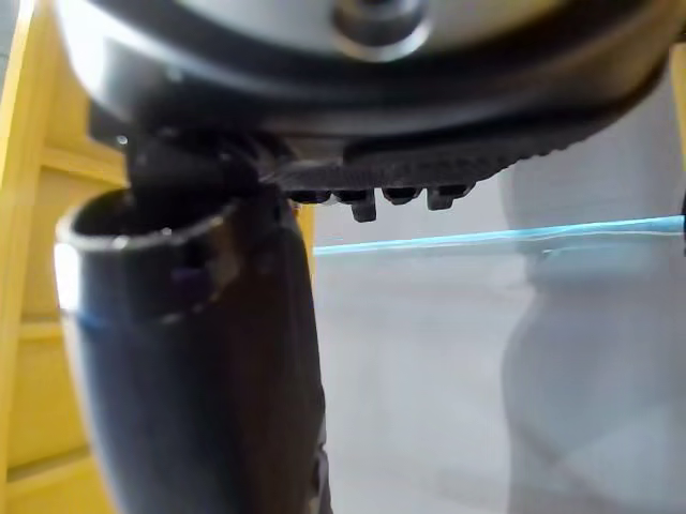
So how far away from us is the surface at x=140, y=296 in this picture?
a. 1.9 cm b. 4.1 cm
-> b
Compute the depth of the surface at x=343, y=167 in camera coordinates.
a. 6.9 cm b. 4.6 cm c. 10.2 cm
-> a
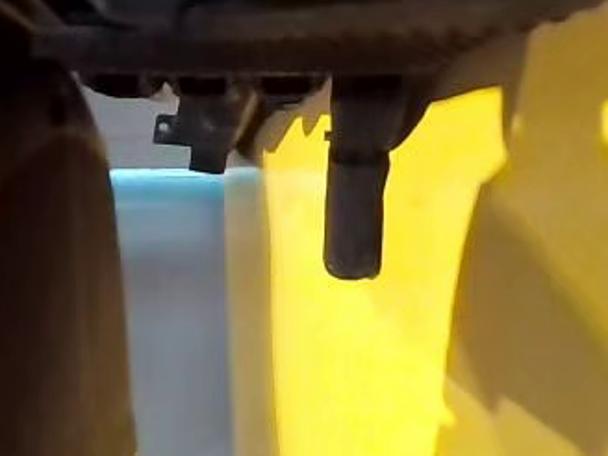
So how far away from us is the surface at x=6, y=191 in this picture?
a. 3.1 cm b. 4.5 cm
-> b
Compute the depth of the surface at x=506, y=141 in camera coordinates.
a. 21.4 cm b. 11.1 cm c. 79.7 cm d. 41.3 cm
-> b
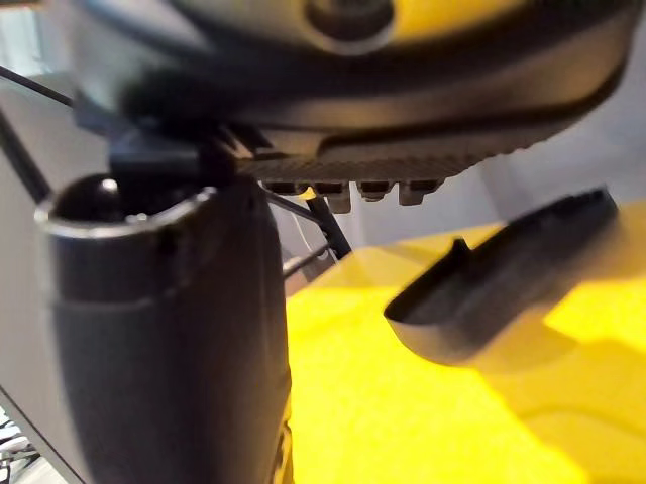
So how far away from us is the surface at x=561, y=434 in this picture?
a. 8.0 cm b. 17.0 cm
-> b
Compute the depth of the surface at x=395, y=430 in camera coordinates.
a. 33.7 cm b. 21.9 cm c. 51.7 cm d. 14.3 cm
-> b
